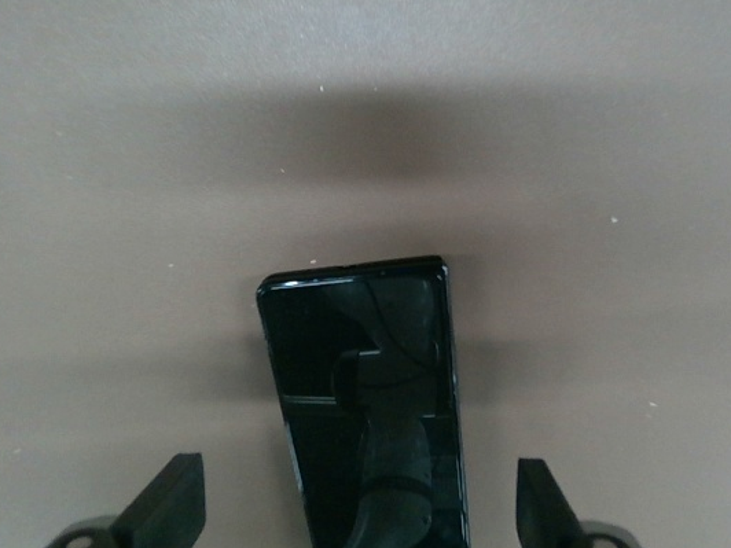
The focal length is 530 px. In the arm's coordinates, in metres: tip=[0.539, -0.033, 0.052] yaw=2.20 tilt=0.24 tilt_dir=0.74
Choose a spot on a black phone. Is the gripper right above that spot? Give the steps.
Black phone: at (359, 335)
Where the gripper would land: (368, 391)
Error right in the image ≈ -0.002 m
Error up in the image ≈ 0.024 m
Image right, in the arm's axes = (cos(yaw), sin(yaw)) = (cos(2.20), sin(2.20)) = (-0.589, 0.808)
Image up, in the arm's axes = (-sin(yaw), cos(yaw)) = (-0.808, -0.589)
Move = error right × image right + error up × image up = -0.002 × (-0.589, 0.808) + 0.024 × (-0.808, -0.589) = (-0.018, -0.016) m
Goal = tip + move = (0.539, -0.033) + (-0.018, -0.016) = (0.521, -0.049) m
Length of the move = √((-0.018)² + (-0.016)²) = 0.024 m
Lined up (within 0.02 m)? 0.024 ≥ 0.02, so no
